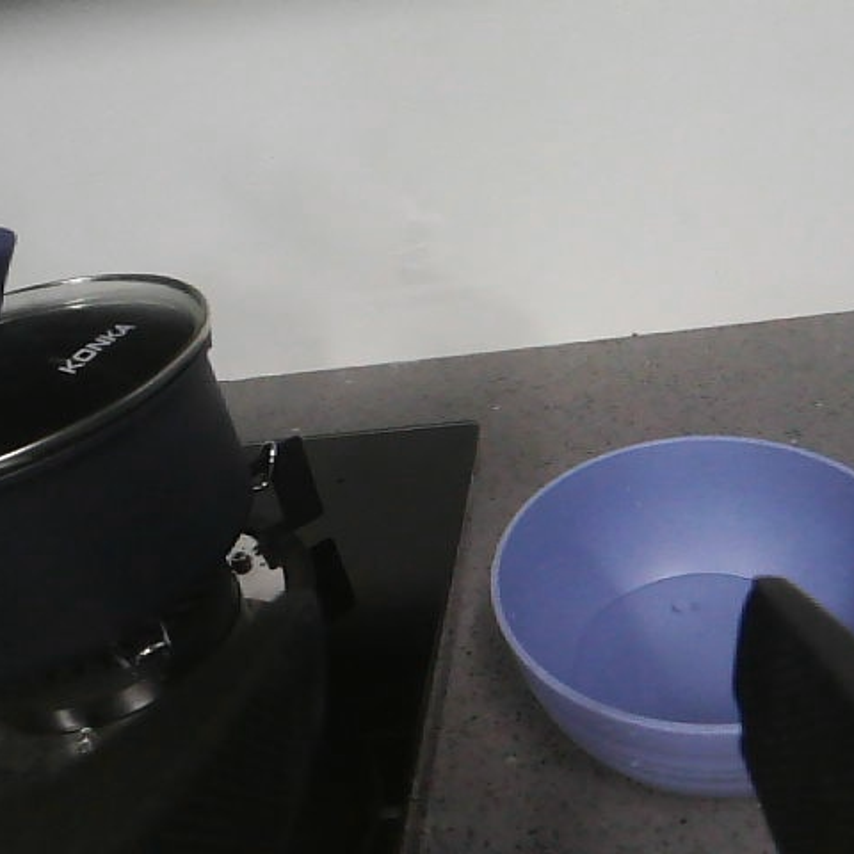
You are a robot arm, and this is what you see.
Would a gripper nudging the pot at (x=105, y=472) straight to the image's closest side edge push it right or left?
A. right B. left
B
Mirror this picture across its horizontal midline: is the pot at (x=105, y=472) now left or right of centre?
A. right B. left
B
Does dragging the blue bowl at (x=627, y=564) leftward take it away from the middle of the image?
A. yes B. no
B
